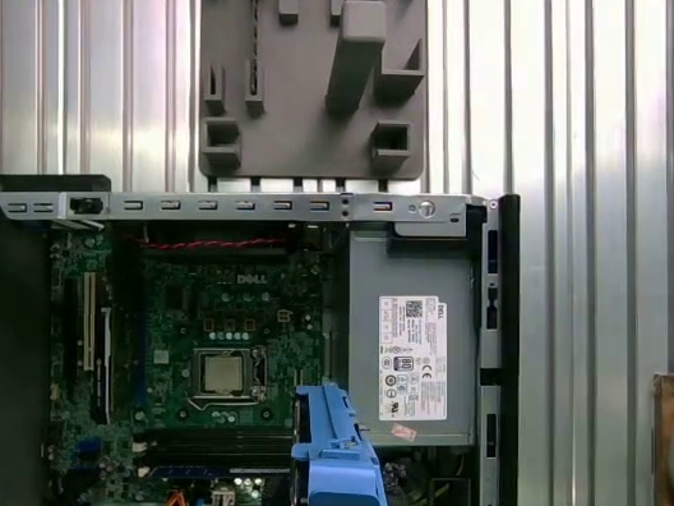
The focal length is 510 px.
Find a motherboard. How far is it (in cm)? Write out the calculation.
Position in the image: (188, 339)
Edge pixels: (51, 364), (322, 368)
Span in the image = sqrt((322 - 51)**2 + (368 - 364)**2) = 271 px
Physical span ~ 24.1 cm
Depth = focal length * physical span / span in the image = 510 * 24.1 / 271 = 45.4 cm
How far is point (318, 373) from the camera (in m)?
0.452
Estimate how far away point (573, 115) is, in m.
0.476
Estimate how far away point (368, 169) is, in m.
0.464
